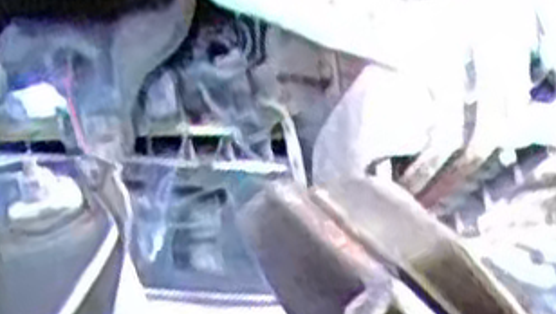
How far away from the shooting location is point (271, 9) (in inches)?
42.73

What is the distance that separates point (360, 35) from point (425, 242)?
894mm

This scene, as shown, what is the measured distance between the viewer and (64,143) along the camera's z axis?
1.416 metres

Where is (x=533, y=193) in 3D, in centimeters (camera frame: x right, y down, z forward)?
(24.0, 3.5, 120.6)

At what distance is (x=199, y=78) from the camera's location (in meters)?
1.401

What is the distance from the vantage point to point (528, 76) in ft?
3.845

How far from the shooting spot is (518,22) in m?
1.189

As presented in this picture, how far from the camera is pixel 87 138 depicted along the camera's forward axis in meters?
1.426

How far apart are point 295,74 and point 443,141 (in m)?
0.289

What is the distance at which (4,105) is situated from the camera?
132.7 cm

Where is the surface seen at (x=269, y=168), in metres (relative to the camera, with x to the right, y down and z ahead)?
(-0.009, 0.013, 1.476)

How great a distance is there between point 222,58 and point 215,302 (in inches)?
11.94

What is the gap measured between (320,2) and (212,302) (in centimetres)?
49.5

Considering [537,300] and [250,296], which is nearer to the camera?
[537,300]

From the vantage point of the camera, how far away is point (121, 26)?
1.301m

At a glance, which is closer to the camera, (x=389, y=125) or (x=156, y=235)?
(x=389, y=125)

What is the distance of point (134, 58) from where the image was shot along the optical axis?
4.425 feet

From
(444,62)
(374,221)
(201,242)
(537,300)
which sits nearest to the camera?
(374,221)

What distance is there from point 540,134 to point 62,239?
608mm

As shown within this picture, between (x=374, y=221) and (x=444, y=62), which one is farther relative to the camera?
(x=444, y=62)

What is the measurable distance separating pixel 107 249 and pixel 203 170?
2.627 ft

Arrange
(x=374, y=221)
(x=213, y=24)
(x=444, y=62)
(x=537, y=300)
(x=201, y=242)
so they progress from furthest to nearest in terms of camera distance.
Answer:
1. (x=201, y=242)
2. (x=213, y=24)
3. (x=444, y=62)
4. (x=537, y=300)
5. (x=374, y=221)

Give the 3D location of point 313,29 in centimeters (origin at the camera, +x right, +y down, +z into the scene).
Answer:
(3.1, -11.1, 113.6)
